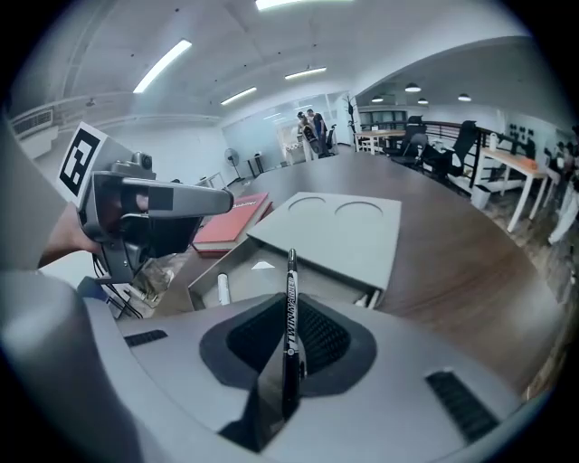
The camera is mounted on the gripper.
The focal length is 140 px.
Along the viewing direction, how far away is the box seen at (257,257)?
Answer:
26.0cm
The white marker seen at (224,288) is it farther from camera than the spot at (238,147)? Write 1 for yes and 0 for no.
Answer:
0
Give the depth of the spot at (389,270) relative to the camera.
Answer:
12.1cm
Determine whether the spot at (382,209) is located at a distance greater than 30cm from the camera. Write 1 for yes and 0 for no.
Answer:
0
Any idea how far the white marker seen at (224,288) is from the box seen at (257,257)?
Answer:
8.4cm
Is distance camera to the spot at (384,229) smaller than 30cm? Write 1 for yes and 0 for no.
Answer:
1
